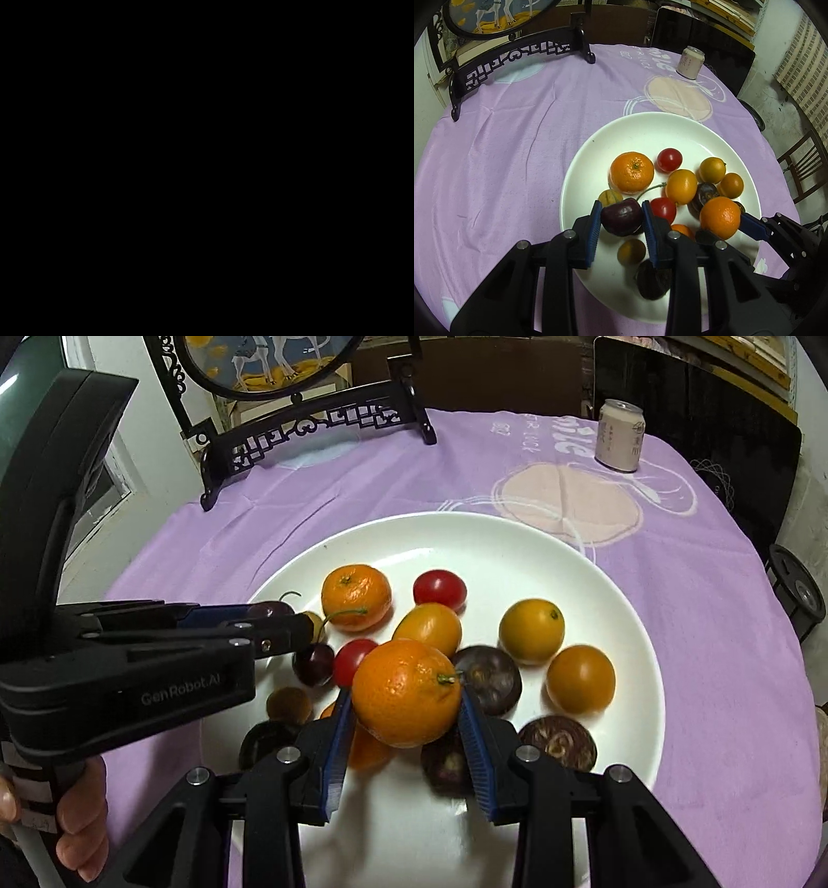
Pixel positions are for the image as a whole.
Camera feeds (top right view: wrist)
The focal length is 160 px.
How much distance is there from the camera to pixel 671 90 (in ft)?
1.025

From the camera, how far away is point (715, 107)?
30.7 cm

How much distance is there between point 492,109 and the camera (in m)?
0.219

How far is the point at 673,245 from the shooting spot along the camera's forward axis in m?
0.070

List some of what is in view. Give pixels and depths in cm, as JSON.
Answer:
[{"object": "purple-clothed worktop", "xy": [504, 145], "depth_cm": 18.3}, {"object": "dark cherry", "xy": [622, 219], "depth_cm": 10.4}, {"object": "white plate", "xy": [579, 165], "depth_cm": 15.3}, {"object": "big mandarin", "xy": [632, 172], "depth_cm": 15.0}]

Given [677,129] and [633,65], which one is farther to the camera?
[633,65]

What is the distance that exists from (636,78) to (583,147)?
25.2cm

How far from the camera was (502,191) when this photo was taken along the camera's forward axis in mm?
149

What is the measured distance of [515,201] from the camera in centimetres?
14.8

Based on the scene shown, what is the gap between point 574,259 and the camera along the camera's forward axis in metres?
0.063

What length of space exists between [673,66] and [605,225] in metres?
0.482

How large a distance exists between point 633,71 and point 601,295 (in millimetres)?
411

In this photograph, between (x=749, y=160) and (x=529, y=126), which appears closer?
(x=529, y=126)

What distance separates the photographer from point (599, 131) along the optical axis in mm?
174

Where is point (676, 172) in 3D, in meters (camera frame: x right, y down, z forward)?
(0.059, 0.009, 0.164)

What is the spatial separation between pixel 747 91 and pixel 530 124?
171.6cm

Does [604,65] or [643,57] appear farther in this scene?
[643,57]

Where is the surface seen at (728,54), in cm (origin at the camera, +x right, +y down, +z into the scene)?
(86.1, -87.5, 81.5)
